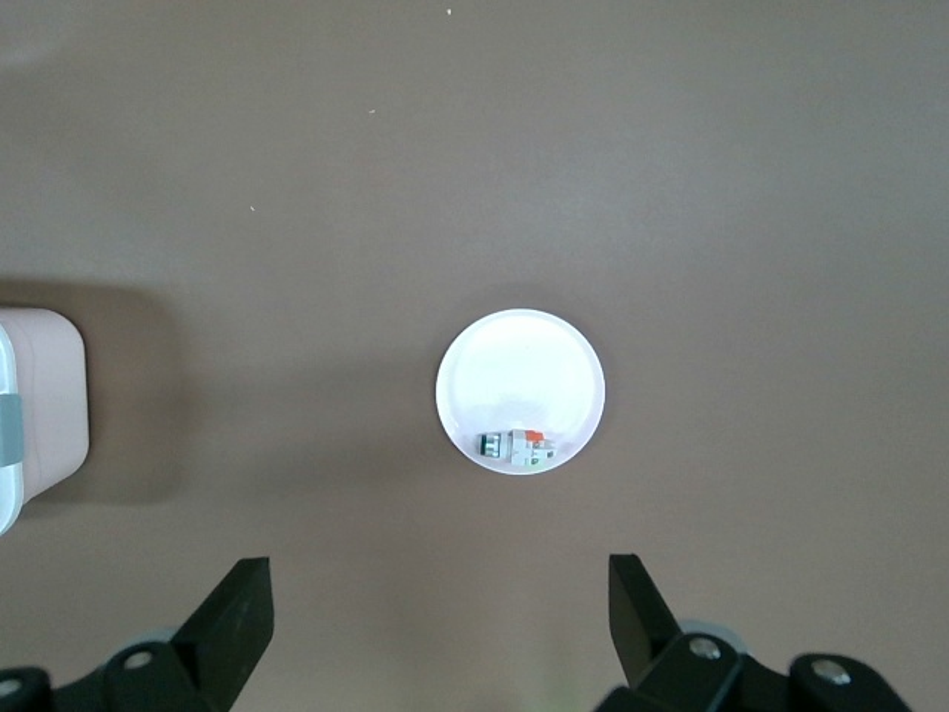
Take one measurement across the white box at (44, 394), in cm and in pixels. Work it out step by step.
True span ~ 18.8 cm
Edges: (44, 310), (44, 490)
Span in the image = 490 - 310 = 180 px
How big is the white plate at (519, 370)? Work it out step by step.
True span ~ 18.5 cm
Edges: (436, 391), (604, 391)
Span in the image = 604 - 436 = 168 px
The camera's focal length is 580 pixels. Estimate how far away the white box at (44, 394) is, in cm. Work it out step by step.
Distance from the camera = focal length * true span / span in the image = 580 * 18.8 / 180 = 60.6 cm
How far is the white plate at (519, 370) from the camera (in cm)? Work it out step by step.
Distance from the camera = focal length * true span / span in the image = 580 * 18.5 / 168 = 63.9 cm
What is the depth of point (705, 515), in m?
0.660
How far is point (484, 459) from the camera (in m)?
0.640
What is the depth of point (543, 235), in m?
0.622
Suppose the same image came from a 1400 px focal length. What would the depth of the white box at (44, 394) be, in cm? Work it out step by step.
Distance from the camera = focal length * true span / span in the image = 1400 * 18.8 / 180 = 146.2 cm
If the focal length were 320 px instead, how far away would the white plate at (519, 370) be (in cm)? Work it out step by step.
Distance from the camera = focal length * true span / span in the image = 320 * 18.5 / 168 = 35.2 cm
